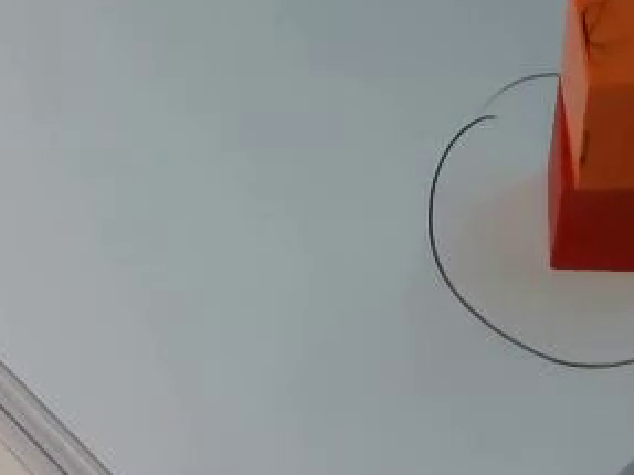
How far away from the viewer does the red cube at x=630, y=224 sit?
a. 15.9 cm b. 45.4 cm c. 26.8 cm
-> b
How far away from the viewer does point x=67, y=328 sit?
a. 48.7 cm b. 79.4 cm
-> a
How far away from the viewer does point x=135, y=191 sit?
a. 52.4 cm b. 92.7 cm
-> a
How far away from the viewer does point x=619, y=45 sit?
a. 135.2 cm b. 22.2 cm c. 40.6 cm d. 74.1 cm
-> c
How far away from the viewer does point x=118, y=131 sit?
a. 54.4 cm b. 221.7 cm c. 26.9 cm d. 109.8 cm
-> a
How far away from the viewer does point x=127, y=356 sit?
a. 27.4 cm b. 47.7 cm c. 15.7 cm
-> b
